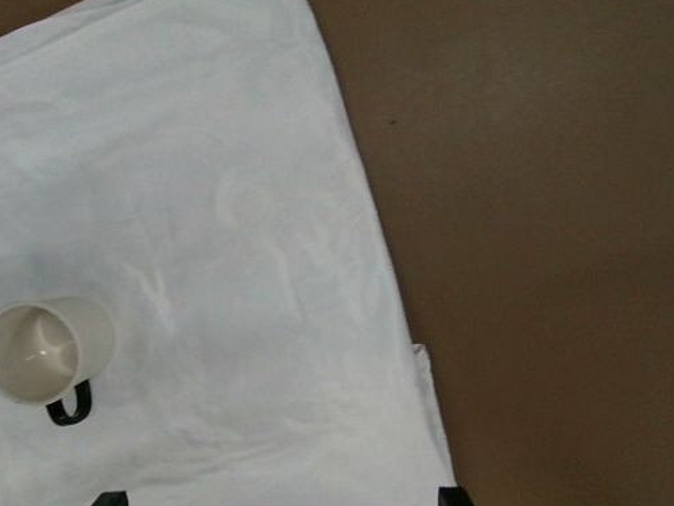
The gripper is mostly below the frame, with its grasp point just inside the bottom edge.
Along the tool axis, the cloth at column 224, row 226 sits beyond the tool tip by 38.2 cm.
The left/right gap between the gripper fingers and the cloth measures 8.3 cm left.
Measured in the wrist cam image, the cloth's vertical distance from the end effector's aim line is 10.0 cm up.
